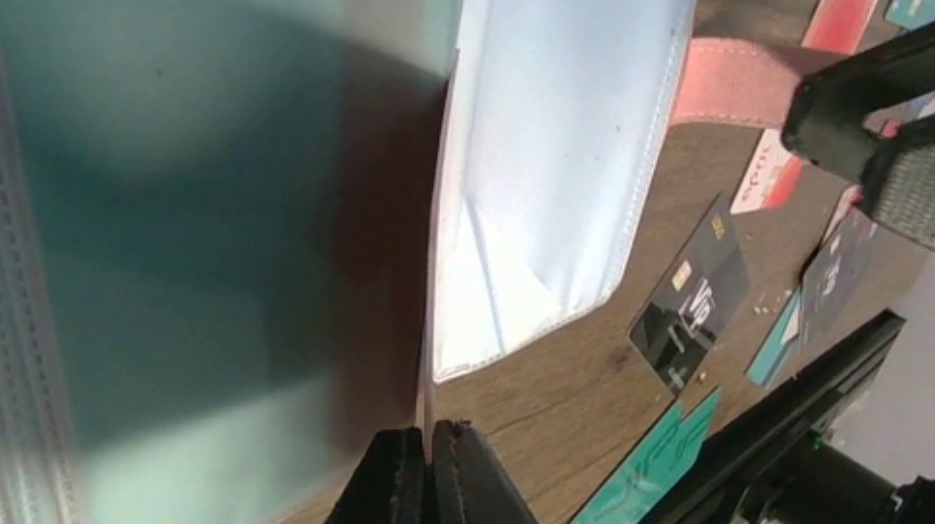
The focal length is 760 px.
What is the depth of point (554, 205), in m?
0.145
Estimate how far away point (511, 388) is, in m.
0.188
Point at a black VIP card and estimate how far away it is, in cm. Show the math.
Position in the image: (706, 286)
Edge pixels: (652, 367), (737, 238)
Apparent span = √((737 - 652)² + (367 - 238)²) = 154 px
Real span ≈ 5.4 cm
Depth = focal length × real span / apparent span = 760 × 5.4 / 154 = 26.6 cm
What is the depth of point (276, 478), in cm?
11.6
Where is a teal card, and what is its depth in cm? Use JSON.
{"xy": [667, 451], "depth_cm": 31.8}
